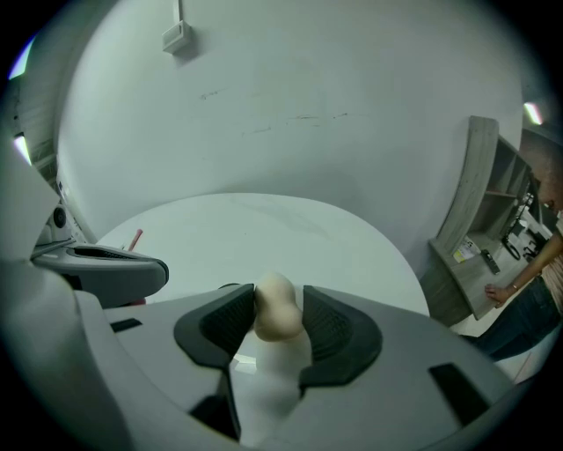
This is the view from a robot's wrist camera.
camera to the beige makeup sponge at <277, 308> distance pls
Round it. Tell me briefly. That's 9 centimeters.
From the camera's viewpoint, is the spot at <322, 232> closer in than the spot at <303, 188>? Yes.
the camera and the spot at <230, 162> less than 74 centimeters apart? Yes.
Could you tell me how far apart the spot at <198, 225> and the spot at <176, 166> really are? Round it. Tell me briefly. Approximately 32 centimeters.
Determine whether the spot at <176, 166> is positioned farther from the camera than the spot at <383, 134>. Yes.
